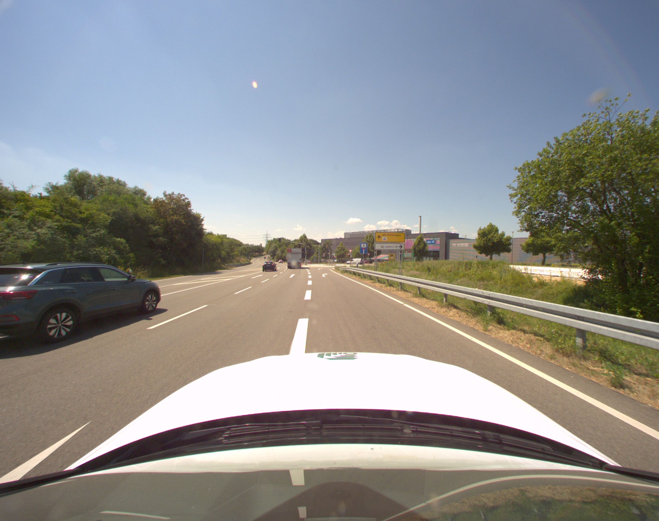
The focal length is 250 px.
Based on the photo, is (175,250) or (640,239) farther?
(175,250)

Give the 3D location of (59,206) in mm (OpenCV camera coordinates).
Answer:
(-21840, -4084, 19632)

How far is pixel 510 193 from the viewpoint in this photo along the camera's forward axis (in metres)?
12.5

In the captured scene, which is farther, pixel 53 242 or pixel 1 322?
pixel 53 242

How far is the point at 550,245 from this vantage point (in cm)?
1031

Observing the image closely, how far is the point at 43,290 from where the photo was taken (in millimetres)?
4635

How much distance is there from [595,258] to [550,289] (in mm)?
3608

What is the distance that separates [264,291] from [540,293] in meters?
15.1

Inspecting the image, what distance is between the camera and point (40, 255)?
16.1 metres

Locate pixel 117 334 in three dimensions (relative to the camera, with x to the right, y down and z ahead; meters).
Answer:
(-4.61, 1.59, 5.26)

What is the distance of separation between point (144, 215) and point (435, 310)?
101 feet

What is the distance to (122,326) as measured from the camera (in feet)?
19.3

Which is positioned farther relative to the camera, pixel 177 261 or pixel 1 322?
pixel 177 261

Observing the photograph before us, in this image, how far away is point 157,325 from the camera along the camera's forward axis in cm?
601

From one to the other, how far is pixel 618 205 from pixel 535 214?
2.90 m

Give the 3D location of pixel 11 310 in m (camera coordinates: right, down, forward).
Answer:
(-5.36, 0.84, 4.10)

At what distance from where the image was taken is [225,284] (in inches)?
677

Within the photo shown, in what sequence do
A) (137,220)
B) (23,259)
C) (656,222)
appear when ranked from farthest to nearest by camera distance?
1. (137,220)
2. (23,259)
3. (656,222)

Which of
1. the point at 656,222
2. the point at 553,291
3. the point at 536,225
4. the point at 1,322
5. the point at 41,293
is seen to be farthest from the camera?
the point at 553,291

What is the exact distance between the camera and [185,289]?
1420cm

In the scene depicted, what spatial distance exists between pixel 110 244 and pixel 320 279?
778 inches

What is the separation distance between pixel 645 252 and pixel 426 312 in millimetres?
8270

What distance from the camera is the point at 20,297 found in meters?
4.27
